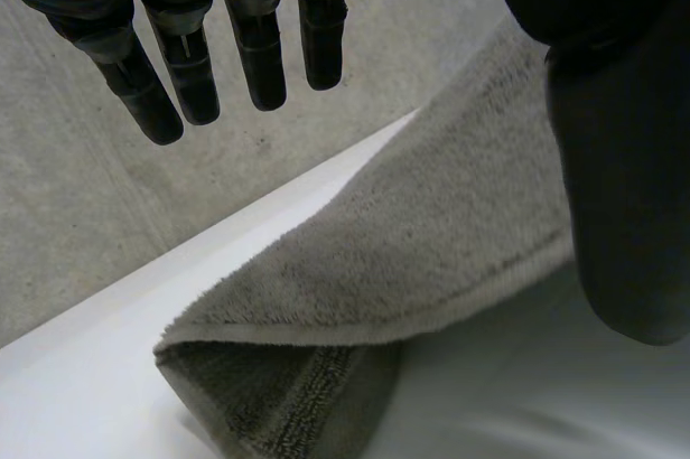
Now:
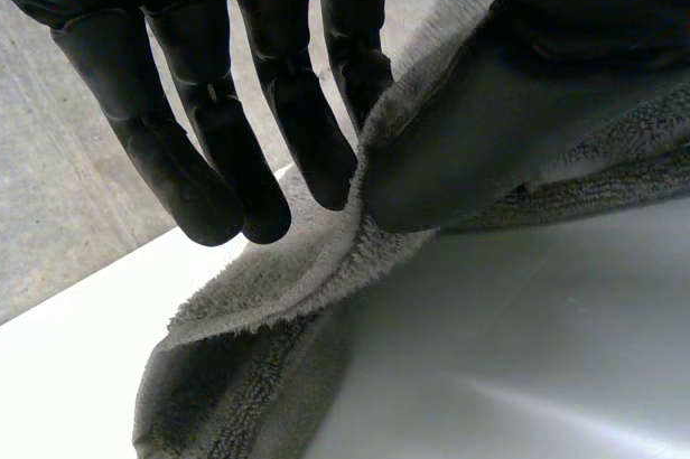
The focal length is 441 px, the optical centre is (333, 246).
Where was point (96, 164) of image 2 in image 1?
[129, 170]
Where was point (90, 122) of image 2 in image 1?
[122, 129]
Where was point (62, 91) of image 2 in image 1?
[97, 100]
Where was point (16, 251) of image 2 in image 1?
[54, 254]
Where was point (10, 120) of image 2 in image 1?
[50, 129]
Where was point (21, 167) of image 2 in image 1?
[60, 173]
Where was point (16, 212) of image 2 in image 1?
[55, 216]
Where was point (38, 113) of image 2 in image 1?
[76, 122]
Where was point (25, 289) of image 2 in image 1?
[62, 290]
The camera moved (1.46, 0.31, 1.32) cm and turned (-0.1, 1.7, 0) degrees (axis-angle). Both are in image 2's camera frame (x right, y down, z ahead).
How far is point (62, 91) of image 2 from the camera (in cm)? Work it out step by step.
Same point in image 1: (97, 100)
Lens distortion: small
Corrected for the turn = (97, 100) rotated by (0.1, -1.7, 0) degrees = (80, 97)
Disparity in x = 80 - 62 = 18 px
Pixels from centre = 80 - 333 = -253 px
Depth = (focal length · move right - pixels from centre · move ahead) / disparity = (441 · 1.46 - (-253) · 1.32) / 18 = (643.86 - (-333.96)) / 18 = 977.82 / 18 = 54.3 cm
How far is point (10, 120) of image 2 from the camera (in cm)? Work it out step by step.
Same point in image 1: (50, 129)
Lens distortion: small
Corrected for the turn = (50, 129) rotated by (0.1, -1.7, 0) degrees = (31, 126)
Disparity in x = 31 - 10 = 21 px
Pixels from centre = 31 - 333 = -302 px
Depth = (focal length · move right - pixels from centre · move ahead) / disparity = (441 · 1.46 - (-302) · 1.32) / 21 = (643.86 - (-398.64)) / 21 = 1042.5 / 21 = 49.6 cm
